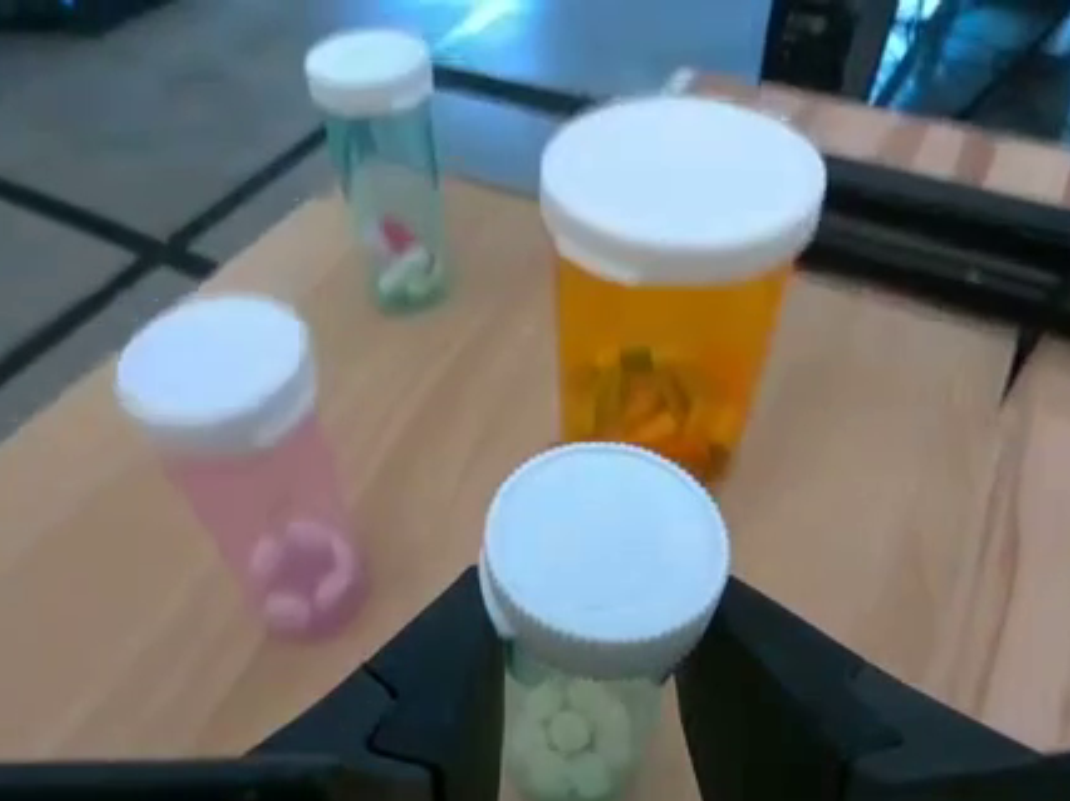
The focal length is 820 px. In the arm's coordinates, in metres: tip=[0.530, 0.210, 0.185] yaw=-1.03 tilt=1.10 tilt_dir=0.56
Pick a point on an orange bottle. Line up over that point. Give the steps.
Orange bottle: at (674, 277)
Going straight down, the gripper lands at: (583, 600)
Offset right in the image ≈ 0.015 m
Offset up in the image ≈ 0.043 m
Image right, in the arm's axes = (cos(yaw), sin(yaw)) = (cos(-1.03), sin(-1.03)) = (0.515, -0.857)
Image up, in the arm's axes = (-sin(yaw), cos(yaw)) = (0.857, 0.515)
Move = offset right * image right + offset up * image up = 0.015 * (0.515, -0.857) + 0.043 * (0.857, 0.515) = (0.045, 0.009) m
Target = tip + move = (0.530, 0.210) + (0.045, 0.009) = (0.575, 0.219) m
Length of the move = sqrt(0.045^2 + 0.009^2) = 0.046 m
Lined up before the move (within 0.02 m)? 0.046 >= 0.02, so no
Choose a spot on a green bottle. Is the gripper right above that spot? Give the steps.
Green bottle: at (591, 626)
Going straight down, the gripper lands at: (583, 600)
Offset right in the image ≈ -0.001 m
Offset up in the image ≈ -0.017 m
Image right, in the arm's axes = (cos(yaw), sin(yaw)) = (cos(-1.03), sin(-1.03)) = (0.515, -0.857)
Image up, in the arm's axes = (-sin(yaw), cos(yaw)) = (0.857, 0.515)
Move = offset right * image right + offset up * image up = -0.001 * (0.515, -0.857) + (-0.017) * (0.857, 0.515) = (-0.015, -0.008) m
Target = tip + move = (0.530, 0.210) + (-0.015, -0.008) = (0.515, 0.202) m
Length of the move = sqrt((-0.015)^2 + (-0.008)^2) = 0.017 m
Lined up (within 0.02 m)? 0.017 < 0.02, so yes
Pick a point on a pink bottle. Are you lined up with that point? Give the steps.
Pink bottle: at (252, 465)
Going straight down, the gripper lands at: (583, 600)
Offset right in the image ≈ -0.046 m
Offset up in the image ≈ 0.016 m
Image right, in the arm's axes = (cos(yaw), sin(yaw)) = (cos(-1.03), sin(-1.03)) = (0.515, -0.857)
Image up, in the arm's axes = (-sin(yaw), cos(yaw)) = (0.857, 0.515)
Move = offset right * image right + offset up * image up = -0.046 * (0.515, -0.857) + 0.016 * (0.857, 0.515) = (-0.010, 0.048) m
Target = tip + move = (0.530, 0.210) + (-0.010, 0.048) = (0.520, 0.258) m
Length of the move = sqrt((-0.010)^2 + 0.048^2) = 0.049 m
Lined up (within 0.02 m)? 0.049 >= 0.02, so no
